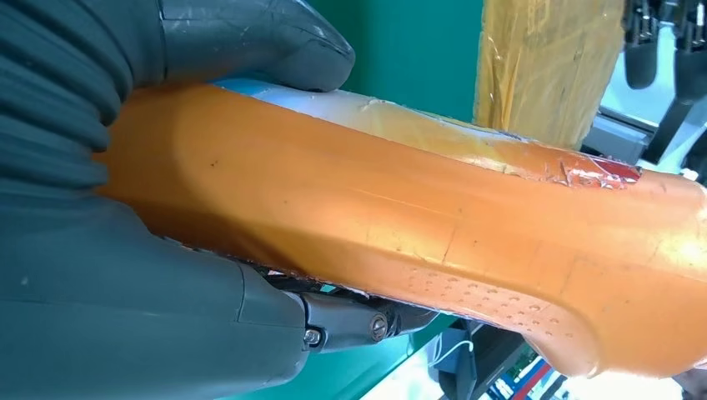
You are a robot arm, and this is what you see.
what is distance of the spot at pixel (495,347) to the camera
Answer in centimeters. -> 106.8
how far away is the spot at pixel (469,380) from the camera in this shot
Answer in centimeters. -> 83.6
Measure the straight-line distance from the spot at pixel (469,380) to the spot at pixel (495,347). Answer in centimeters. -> 27.9
